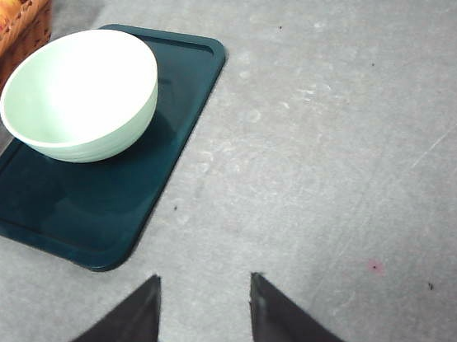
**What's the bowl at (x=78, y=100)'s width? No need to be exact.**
0.13 m, roughly.

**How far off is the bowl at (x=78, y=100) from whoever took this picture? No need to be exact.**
Around 0.36 m.

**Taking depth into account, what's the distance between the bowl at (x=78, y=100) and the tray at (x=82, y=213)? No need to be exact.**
Around 0.12 m, point to point.

